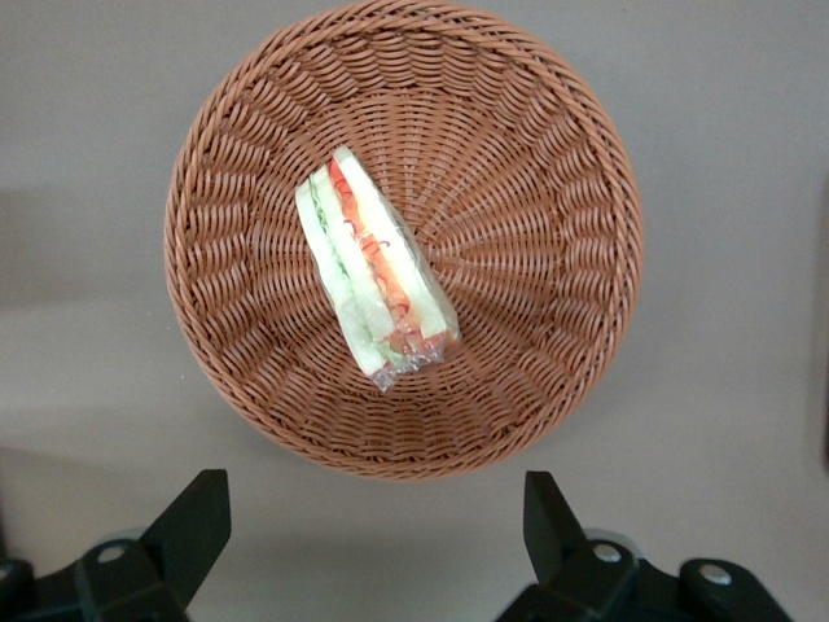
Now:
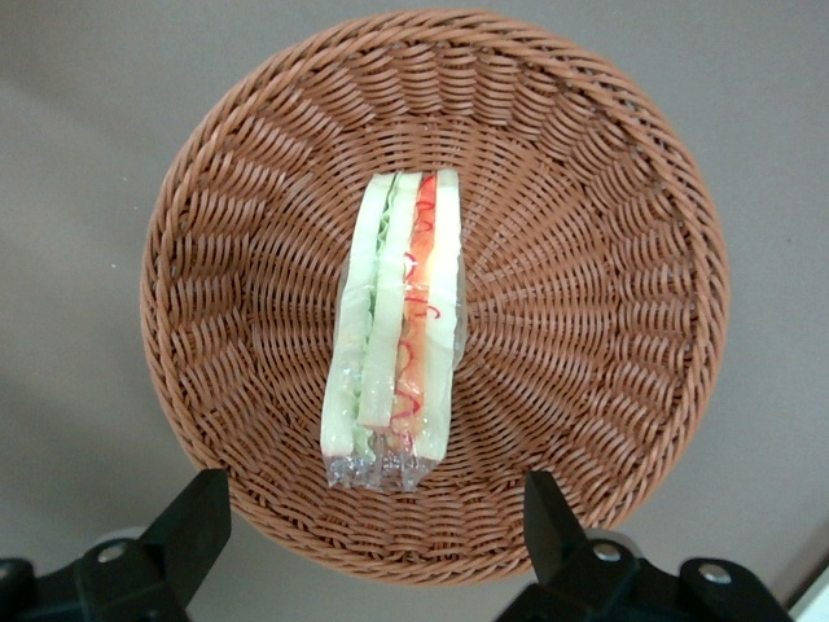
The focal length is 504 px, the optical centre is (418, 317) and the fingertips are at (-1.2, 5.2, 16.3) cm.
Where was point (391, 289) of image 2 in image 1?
[349, 250]
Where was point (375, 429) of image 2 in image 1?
[389, 338]
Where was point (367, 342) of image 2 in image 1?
[351, 291]
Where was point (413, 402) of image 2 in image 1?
[403, 306]
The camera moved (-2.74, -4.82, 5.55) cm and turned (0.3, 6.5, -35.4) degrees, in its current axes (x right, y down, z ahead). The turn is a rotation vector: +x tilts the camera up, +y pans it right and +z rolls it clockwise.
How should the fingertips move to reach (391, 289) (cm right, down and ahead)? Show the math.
Same point in image 1: (349, 250)
Lens distortion: small
With the camera's turn undone = (349, 250) rotated by (-0.3, -6.5, 35.4) degrees = (345, 206)
Disparity in y = 206 − 289 = -83 px
Pixels from centre = 206 − 317 = -111 px
Depth = (focal length × move down − pixels from centre × move ahead) ÷ disparity = (504 × (-4.82) − (-111) × 5.55) ÷ (-83) = (-2429.28 − (-616.05)) ÷ (-83) = -1813.23 ÷ (-83) = 21.8 cm
Right of the camera = (x − centre x) × depth ÷ focal length = (391 − 418) × 21.8 ÷ 504 = -1.2 cm
Down from the camera = (y − centre y) × depth ÷ focal length = (289 − 317) × 21.8 ÷ 504 = -1.2 cm
From the fingertips = (right, down, depth) − fingertips = (-1.2, -1.2, 21.8) − (-1.2, 5.2, 16.3) = (0.0, -6.4, 5.5) cm
Between the fingers? no
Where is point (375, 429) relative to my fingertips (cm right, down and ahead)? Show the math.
Same point in image 1: (389, 338)
Lens distortion: small
With the camera's turn undone = (389, 338) rotated by (-0.3, -6.5, 35.4) degrees = (327, 303)
Disparity in y = 303 − 429 = -126 px
Pixels from centre = 303 − 317 = -14 px
Depth = (focal length × move down − pixels from centre × move ahead) ÷ disparity = (504 × (-4.82) − (-14) × 5.55) ÷ (-126) = (-2429.28 − (-77.7)) ÷ (-126) = -2351.58 ÷ (-126) = 18.7 cm
Right of the camera = (x − centre x) × depth ÷ focal length = (375 − 418) × 18.7 ÷ 504 = -1.6 cm
Down from the camera = (y − centre y) × depth ÷ focal length = (429 − 317) × 18.7 ÷ 504 = 4.2 cm
From the fingertips = (right, down, depth) − fingertips = (-1.6, 4.2, 18.7) − (-1.2, 5.2, 16.3) = (-0.4, -1.0, 2.4) cm
Between the fingers? no
